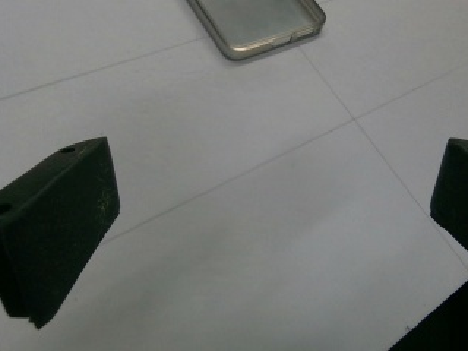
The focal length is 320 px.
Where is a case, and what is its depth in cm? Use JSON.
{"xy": [253, 25], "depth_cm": 21.3}
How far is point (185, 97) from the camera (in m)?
0.180
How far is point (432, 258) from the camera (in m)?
0.168
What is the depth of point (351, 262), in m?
0.159
